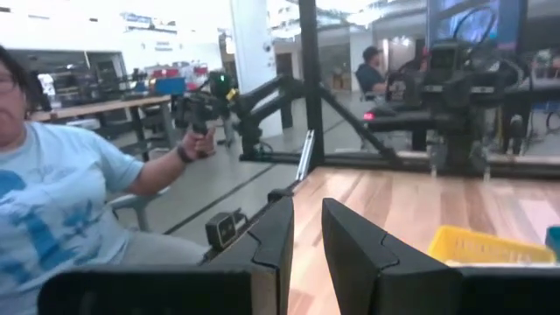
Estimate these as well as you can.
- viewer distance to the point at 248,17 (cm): 352
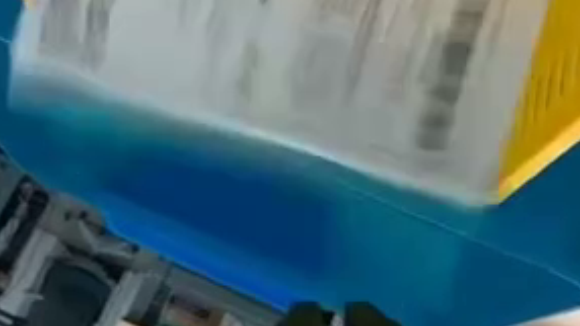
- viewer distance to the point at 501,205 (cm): 20
